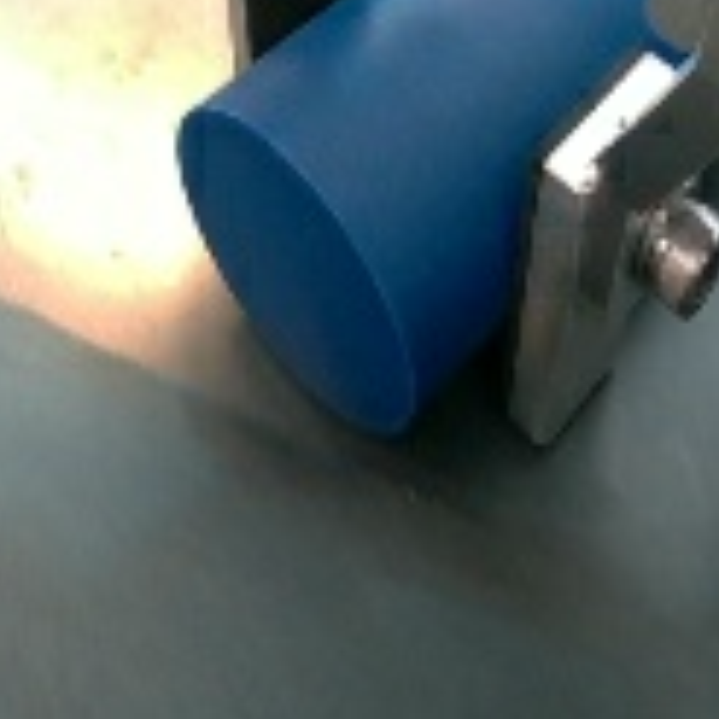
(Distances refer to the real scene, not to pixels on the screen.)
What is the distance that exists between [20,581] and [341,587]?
0.030 meters

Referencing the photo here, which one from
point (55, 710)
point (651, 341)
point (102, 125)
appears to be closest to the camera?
point (55, 710)

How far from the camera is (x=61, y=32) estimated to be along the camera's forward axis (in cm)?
18.9

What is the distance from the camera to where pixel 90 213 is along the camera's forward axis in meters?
0.163

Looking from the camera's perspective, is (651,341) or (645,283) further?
(651,341)

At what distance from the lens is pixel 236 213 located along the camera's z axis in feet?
0.451

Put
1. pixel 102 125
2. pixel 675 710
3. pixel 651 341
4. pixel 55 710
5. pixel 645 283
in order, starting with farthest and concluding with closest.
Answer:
pixel 102 125 > pixel 651 341 > pixel 645 283 > pixel 675 710 > pixel 55 710

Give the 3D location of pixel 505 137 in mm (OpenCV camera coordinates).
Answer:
(20, -23, 128)

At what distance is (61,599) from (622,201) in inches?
3.00

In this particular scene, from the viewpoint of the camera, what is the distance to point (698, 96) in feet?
0.347

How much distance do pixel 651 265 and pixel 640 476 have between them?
2.5cm

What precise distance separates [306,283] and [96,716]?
0.248 feet

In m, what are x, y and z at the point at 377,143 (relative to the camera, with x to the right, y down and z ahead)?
(0.002, -0.021, 0.122)

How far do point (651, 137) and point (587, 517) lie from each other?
0.041 m

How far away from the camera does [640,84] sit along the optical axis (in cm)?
11.8

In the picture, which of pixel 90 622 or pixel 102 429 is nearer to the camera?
pixel 90 622

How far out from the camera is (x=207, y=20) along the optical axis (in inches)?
7.37

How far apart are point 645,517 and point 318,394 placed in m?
0.049

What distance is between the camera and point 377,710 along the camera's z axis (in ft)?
0.233

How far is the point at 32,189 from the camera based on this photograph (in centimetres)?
16.7

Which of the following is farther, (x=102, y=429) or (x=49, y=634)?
(x=102, y=429)

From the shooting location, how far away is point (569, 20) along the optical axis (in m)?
0.138

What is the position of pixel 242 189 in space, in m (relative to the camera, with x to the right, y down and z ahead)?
(-0.017, -0.018, 0.132)
